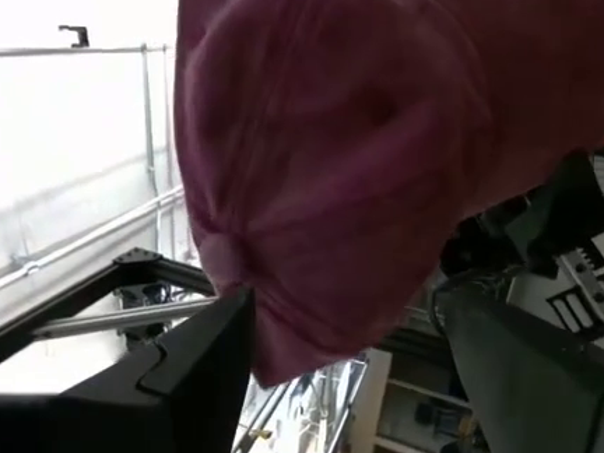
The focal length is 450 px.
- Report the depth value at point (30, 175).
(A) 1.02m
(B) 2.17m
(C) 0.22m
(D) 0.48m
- B
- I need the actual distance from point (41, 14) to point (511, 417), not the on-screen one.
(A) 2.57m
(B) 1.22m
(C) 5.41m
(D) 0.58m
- A
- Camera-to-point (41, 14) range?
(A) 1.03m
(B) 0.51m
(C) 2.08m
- C
